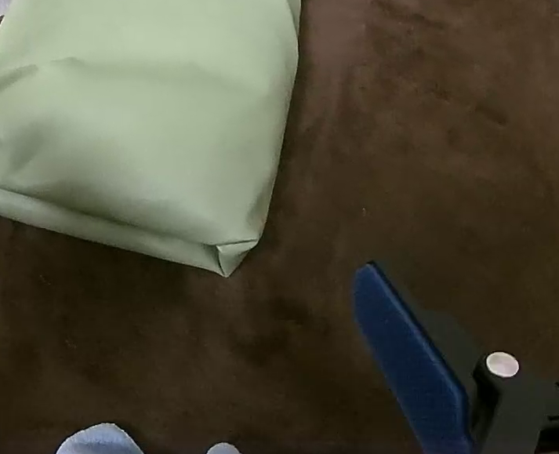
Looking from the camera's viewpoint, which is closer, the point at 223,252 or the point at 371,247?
the point at 223,252

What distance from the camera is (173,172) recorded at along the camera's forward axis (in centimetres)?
29.5

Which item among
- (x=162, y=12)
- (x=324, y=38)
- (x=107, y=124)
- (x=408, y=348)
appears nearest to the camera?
(x=408, y=348)

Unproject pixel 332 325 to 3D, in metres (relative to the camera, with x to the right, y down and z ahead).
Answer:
(0.037, 0.068, 0.327)

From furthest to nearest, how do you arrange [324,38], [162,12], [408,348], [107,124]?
1. [324,38]
2. [162,12]
3. [107,124]
4. [408,348]

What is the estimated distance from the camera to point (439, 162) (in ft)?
1.326

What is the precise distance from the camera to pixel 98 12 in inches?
13.53

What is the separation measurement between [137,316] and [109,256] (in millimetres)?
48

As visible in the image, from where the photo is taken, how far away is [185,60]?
0.336 meters

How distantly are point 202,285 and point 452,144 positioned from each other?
9.93 inches

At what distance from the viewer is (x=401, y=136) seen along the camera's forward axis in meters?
0.412

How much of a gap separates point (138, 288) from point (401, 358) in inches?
9.60

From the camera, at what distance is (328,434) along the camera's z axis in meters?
0.293

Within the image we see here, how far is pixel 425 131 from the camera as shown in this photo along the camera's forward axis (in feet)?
1.373

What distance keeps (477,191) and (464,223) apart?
0.117ft

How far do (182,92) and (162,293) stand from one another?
0.456 ft

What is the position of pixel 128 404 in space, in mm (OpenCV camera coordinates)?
(-87, 115, 279)

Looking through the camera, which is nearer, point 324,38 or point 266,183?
point 266,183

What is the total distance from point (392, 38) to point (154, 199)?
1.055 ft

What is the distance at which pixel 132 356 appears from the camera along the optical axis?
294mm

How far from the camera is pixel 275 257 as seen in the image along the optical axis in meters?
0.345

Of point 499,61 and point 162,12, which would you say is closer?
point 162,12

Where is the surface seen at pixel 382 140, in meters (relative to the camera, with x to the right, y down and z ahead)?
(0.090, -0.071, 0.407)
